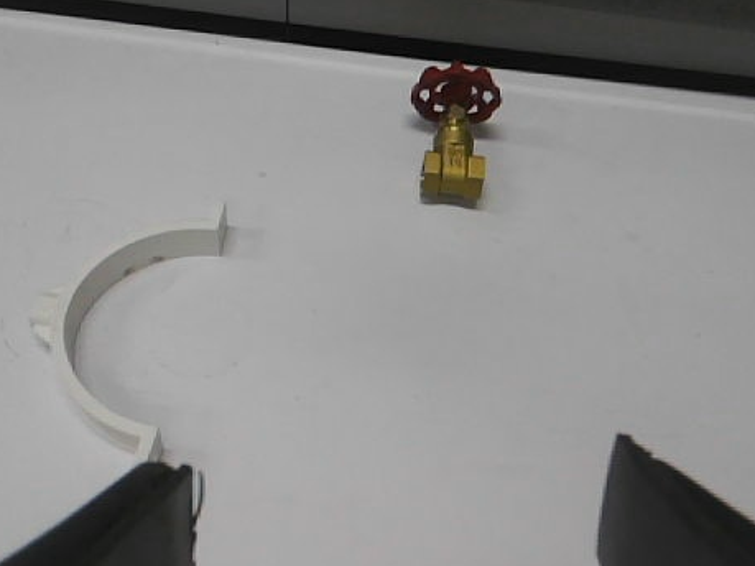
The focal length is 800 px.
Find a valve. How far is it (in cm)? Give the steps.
Pixel: (454, 97)
Endpoints: (445, 195), (460, 62)
Apparent size = √((460 - 445)² + (195 - 62)²) = 134 px
Actual size ≈ 7.5 cm
Distance from the camera = focal length × actual size / apparent size = 800 × 7.5 / 134 = 44.8 cm
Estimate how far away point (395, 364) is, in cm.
39.6
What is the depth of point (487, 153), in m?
0.49
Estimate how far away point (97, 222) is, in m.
0.43
